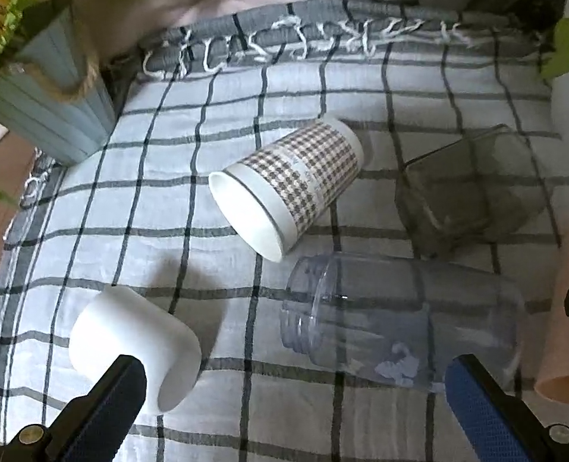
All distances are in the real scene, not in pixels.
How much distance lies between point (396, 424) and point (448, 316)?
0.085 m

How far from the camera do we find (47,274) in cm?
30.0

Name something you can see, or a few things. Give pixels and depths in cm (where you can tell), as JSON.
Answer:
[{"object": "gray glass", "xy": [467, 189]}, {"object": "clear plastic cup", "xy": [395, 320]}, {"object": "patterned paper cup", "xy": [288, 189], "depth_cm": 21.8}, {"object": "white cup", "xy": [140, 344], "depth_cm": 18.6}]

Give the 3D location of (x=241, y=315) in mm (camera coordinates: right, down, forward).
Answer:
(-30, 57, 244)

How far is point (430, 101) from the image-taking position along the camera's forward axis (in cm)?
31.0

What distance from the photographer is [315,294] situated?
176mm

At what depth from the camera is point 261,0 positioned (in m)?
0.368

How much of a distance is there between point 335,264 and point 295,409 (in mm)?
98

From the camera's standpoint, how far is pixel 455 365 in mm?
96

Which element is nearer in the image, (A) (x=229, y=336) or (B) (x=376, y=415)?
(B) (x=376, y=415)

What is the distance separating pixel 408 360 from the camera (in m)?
0.155

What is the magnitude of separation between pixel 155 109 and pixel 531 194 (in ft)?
1.262

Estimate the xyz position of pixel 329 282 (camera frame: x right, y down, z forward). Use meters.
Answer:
(0.022, 0.025, 0.177)

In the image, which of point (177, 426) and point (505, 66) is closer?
point (177, 426)

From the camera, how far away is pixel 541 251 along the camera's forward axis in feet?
0.726

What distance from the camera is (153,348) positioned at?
18.6 centimetres

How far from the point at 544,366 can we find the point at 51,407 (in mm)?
358

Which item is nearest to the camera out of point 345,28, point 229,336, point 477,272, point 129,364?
point 129,364
